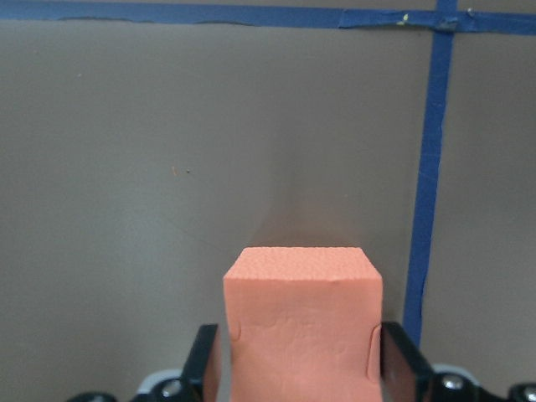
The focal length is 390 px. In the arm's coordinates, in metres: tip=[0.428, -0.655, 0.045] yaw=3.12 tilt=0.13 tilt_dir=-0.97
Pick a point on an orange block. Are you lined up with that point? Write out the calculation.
Orange block: at (304, 305)
Where the gripper would land: (298, 342)
Error right in the picture ≈ 0.003 m
Error up in the picture ≈ 0.020 m
Picture right, in the arm's axes = (cos(yaw), sin(yaw)) = (cos(3.12), sin(3.12)) = (-1.000, 0.022)
Picture up, in the arm's axes = (-sin(yaw), cos(yaw)) = (-0.022, -1.000)
Move = error right × picture right + error up × picture up = 0.003 × (-1.000, 0.022) + 0.020 × (-0.022, -1.000) = (-0.003, -0.020) m
Goal = tip + move = (0.428, -0.655) + (-0.003, -0.020) = (0.425, -0.675) m
Length of the move = √((-0.003)² + (-0.020)²) = 0.02022 m
Lined up (within 0.02 m)? 0.02022 ≥ 0.02, so no
